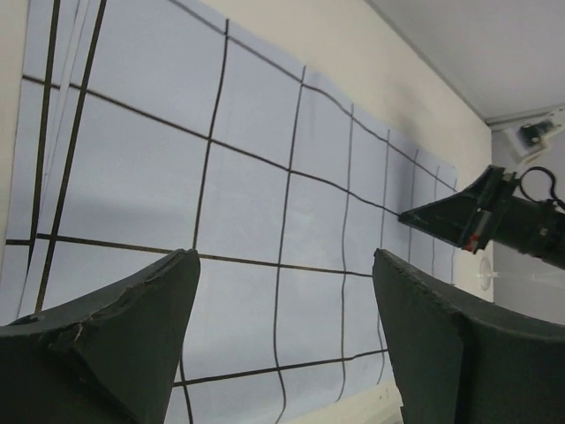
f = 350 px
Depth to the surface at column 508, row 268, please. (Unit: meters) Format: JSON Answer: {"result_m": 0.785}
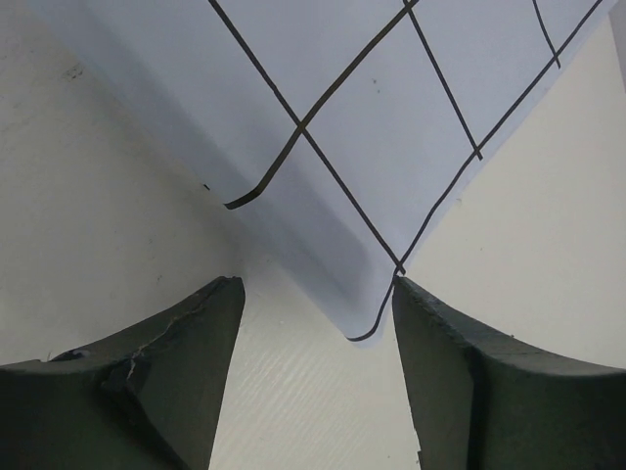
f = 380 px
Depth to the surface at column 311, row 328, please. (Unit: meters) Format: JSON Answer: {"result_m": 0.180}
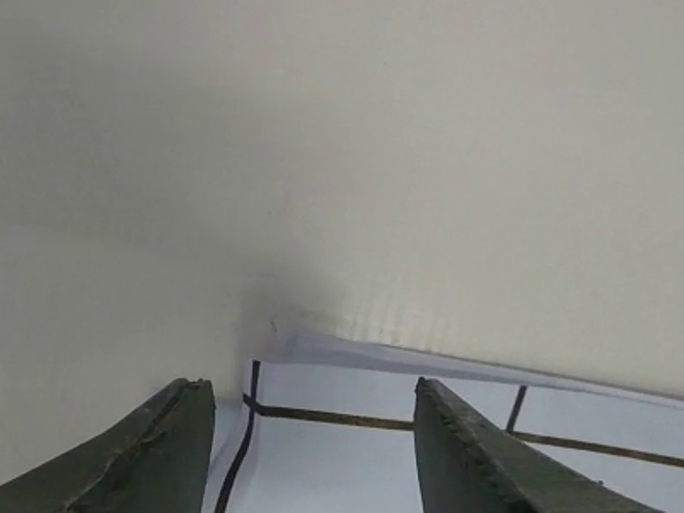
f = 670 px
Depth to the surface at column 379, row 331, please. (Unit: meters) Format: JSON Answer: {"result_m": 0.193}
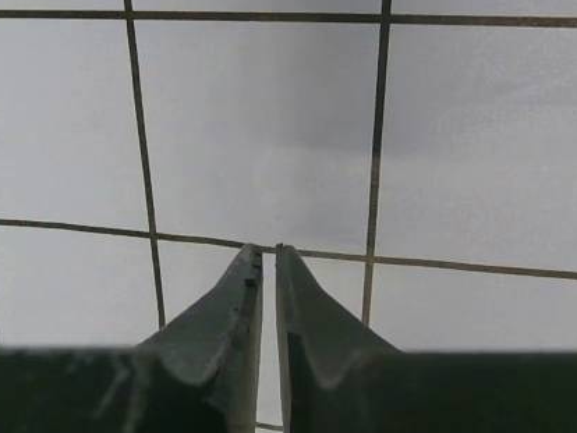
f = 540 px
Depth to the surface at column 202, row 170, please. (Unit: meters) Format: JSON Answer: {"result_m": 0.191}
